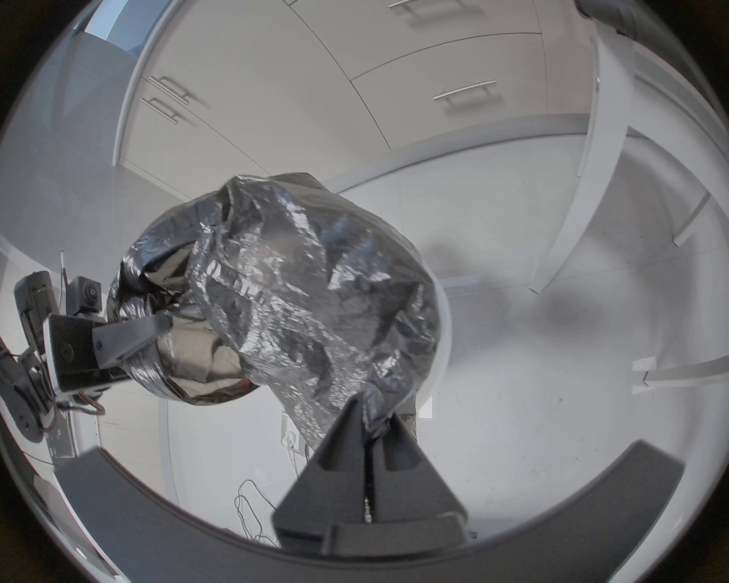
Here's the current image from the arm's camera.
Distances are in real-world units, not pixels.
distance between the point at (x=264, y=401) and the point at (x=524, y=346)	0.754 m
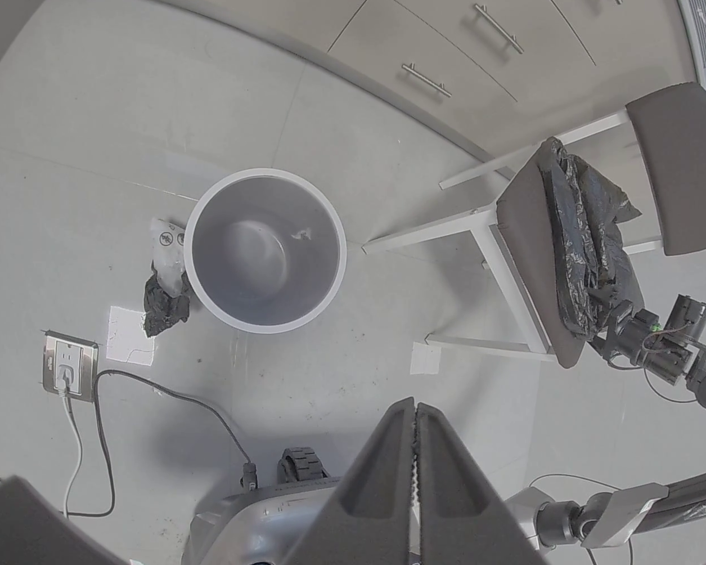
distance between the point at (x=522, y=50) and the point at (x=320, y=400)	0.899 m
